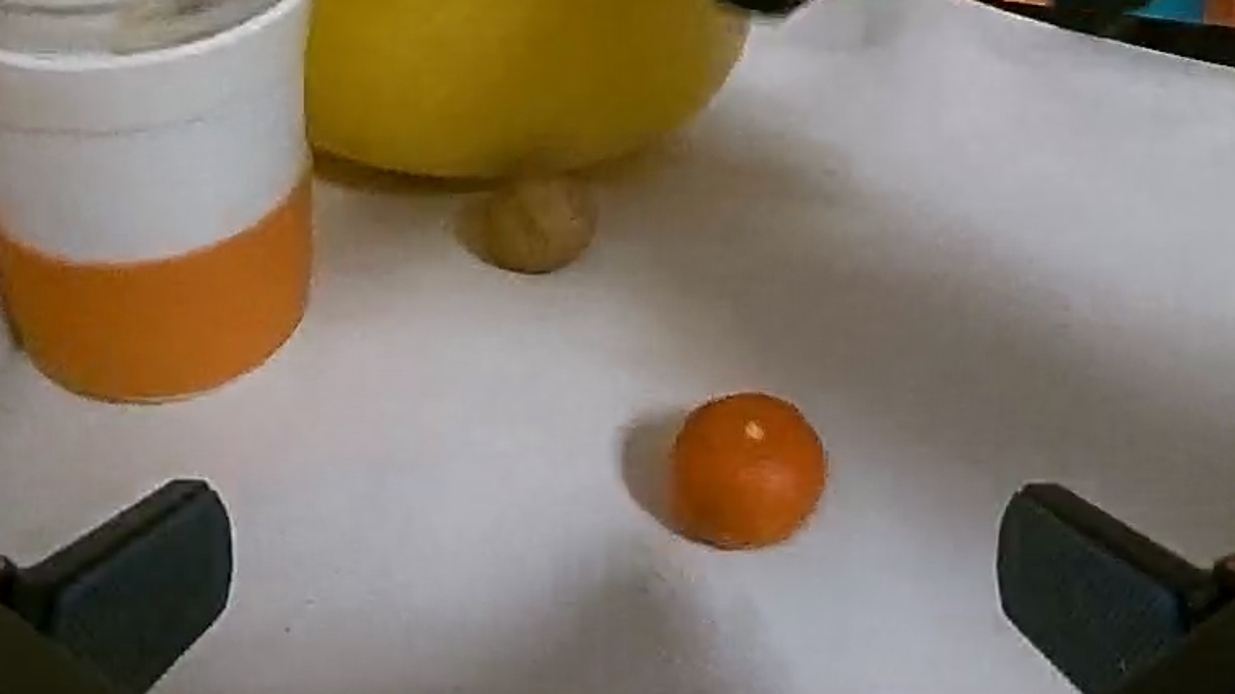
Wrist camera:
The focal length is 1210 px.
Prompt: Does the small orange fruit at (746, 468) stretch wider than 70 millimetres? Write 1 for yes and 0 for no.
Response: 0

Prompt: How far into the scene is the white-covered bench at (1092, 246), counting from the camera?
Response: roughly 346 millimetres

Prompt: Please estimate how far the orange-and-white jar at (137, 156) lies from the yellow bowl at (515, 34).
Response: roughly 103 millimetres

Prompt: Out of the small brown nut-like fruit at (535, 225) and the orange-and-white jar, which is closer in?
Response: the orange-and-white jar

